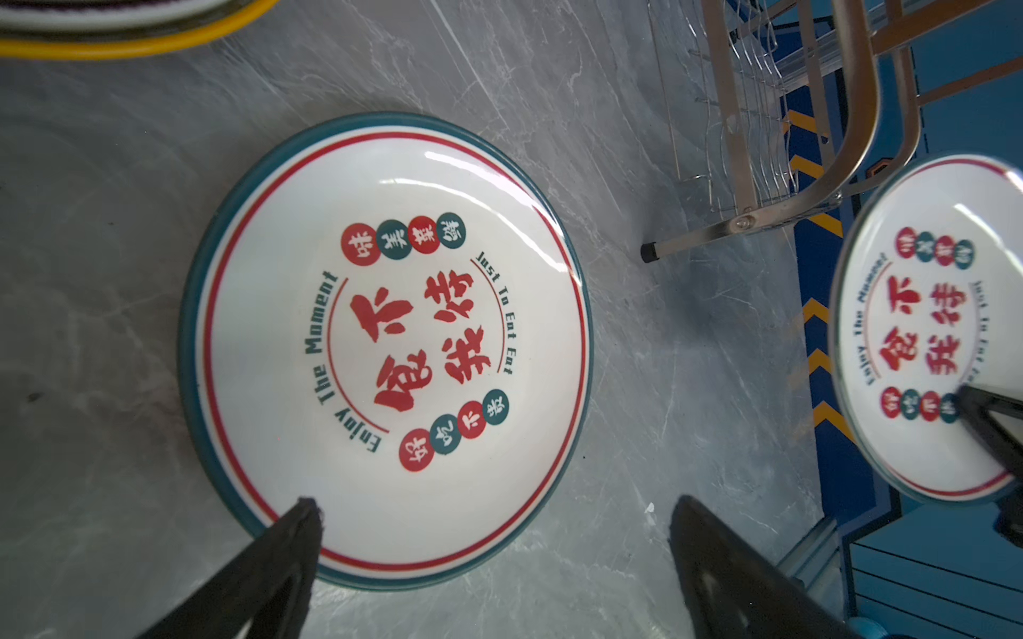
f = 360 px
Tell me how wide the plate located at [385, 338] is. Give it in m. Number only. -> 0.192
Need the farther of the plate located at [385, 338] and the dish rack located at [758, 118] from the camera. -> dish rack
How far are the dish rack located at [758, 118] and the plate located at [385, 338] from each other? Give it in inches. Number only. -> 25.7
